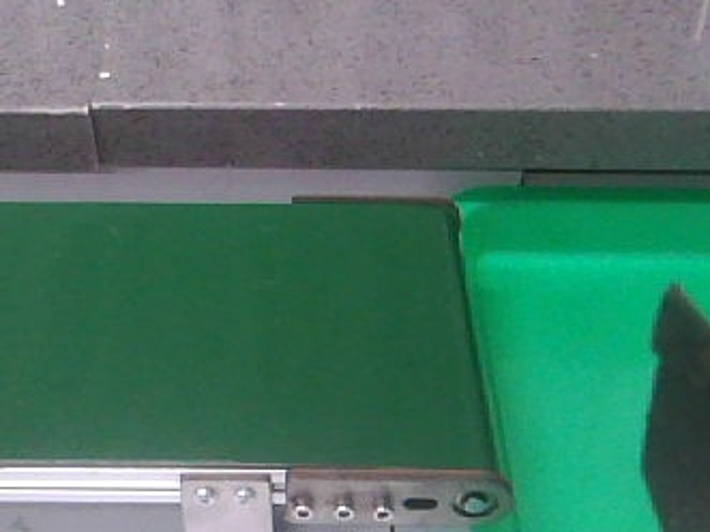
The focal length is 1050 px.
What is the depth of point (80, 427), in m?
0.402
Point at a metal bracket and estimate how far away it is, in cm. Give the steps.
Position in the image: (228, 509)
Edge pixels: (185, 529), (273, 529)
Apparent size = 273 - 185 = 88 px
Real size ≈ 3.3 cm
Depth = focal length × real size / apparent size = 1050 × 3.3 / 88 = 39.4 cm
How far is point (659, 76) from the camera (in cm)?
54.2
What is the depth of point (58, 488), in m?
0.388
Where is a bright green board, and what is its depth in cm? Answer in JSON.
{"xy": [129, 335], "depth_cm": 43.8}
